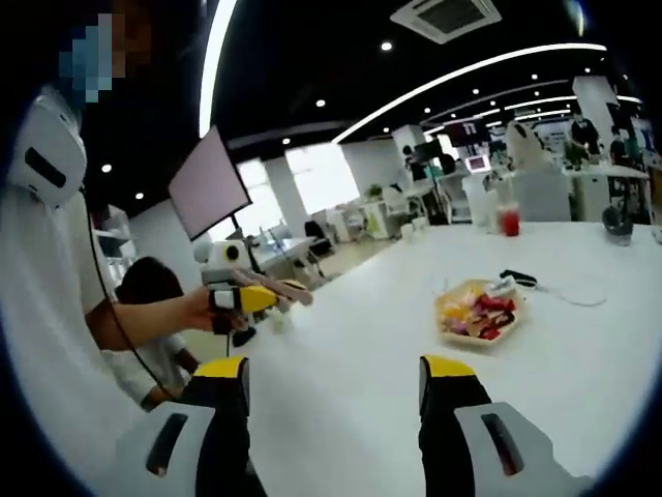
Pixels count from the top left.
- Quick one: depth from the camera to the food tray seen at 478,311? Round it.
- 15 in.
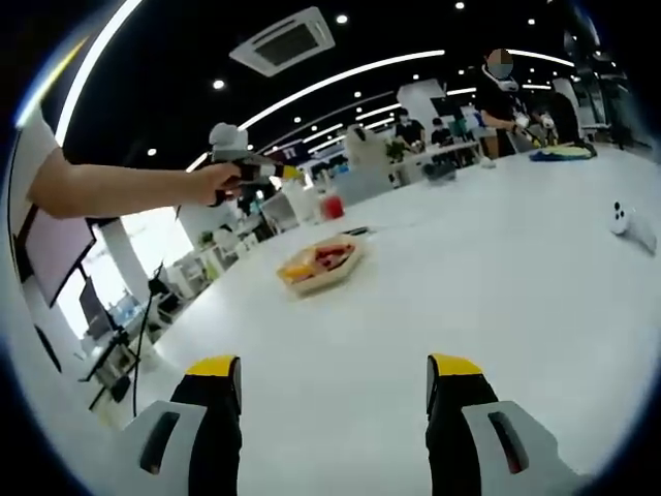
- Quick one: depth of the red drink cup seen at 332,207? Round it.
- 37 in.
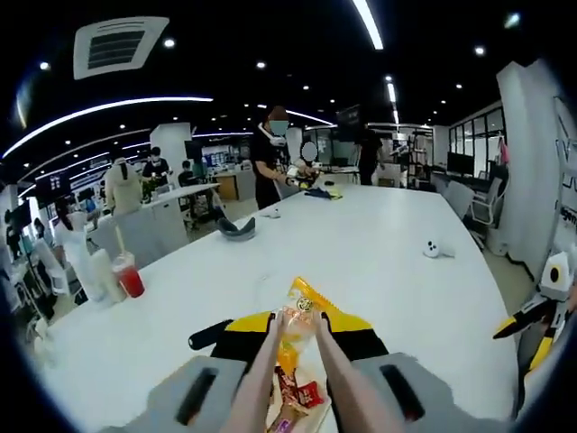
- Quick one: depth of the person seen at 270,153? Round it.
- 55 in.
